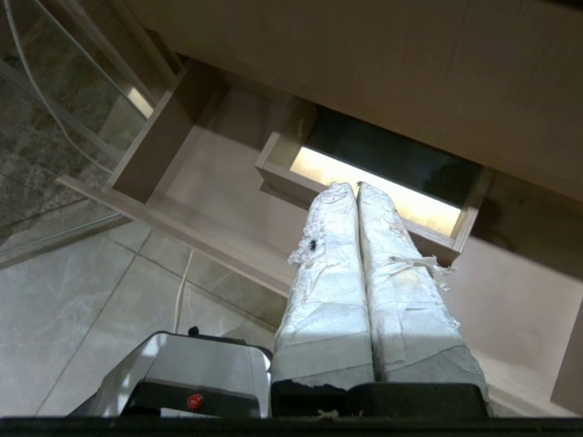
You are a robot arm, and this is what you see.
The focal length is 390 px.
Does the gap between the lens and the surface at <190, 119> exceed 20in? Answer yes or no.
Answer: yes
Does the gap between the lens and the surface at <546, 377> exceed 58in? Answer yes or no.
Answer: no
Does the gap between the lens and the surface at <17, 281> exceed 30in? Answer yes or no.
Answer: yes
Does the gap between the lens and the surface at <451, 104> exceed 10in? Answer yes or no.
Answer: yes
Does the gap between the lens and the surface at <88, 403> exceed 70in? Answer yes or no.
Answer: no
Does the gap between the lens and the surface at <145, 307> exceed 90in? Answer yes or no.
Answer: no
